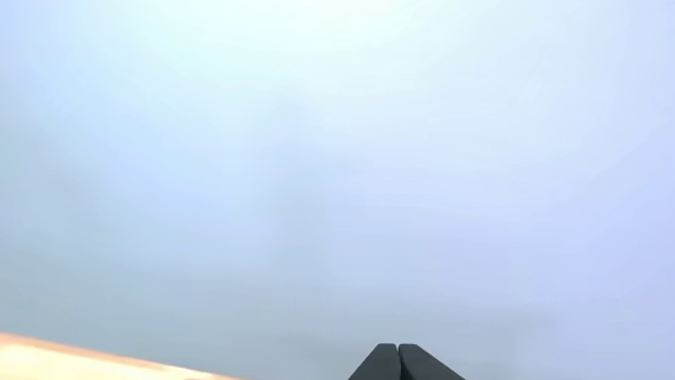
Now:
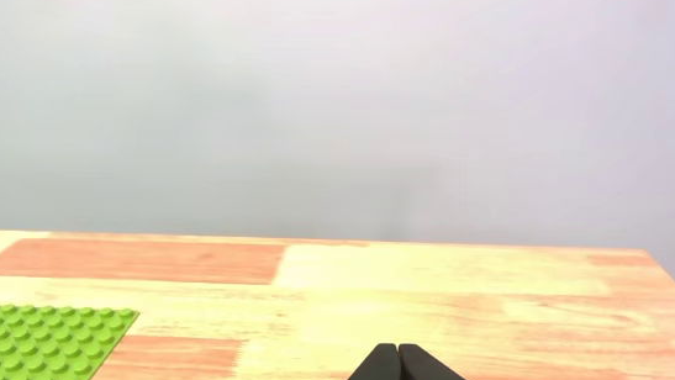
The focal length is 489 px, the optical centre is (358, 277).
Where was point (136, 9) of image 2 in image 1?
[295, 156]
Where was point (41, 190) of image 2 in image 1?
[186, 291]
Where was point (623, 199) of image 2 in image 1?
out of view
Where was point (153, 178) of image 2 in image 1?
[282, 294]
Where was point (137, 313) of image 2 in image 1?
out of view
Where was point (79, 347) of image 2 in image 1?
out of view
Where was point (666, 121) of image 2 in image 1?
out of view
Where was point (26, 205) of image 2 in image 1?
[171, 302]
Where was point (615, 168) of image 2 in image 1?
out of view
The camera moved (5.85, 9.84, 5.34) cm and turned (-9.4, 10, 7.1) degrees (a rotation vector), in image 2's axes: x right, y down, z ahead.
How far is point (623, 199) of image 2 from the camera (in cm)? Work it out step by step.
Same point in image 1: out of view, so can't triangulate
Depth ≈ 97.8 cm
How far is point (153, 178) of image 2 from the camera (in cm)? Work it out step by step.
Same point in image 1: (282, 294)
Lens distortion: small
Without the rotation = (282, 294) rotated by (9.4, -10, -7.1) degrees = (188, 228)
Parallax in y = 228 − 178 = 50 px
Pixels from centre = 228 − 277 = -49 px
Depth = (focal length × move down − pixels from centre × move ahead) / parallax = (489 × 9.84 − (-49) × 5.34) / 50 = (4811.76 − (-261.66)) / 50 = 5073.42 / 50 = 101.5 cm
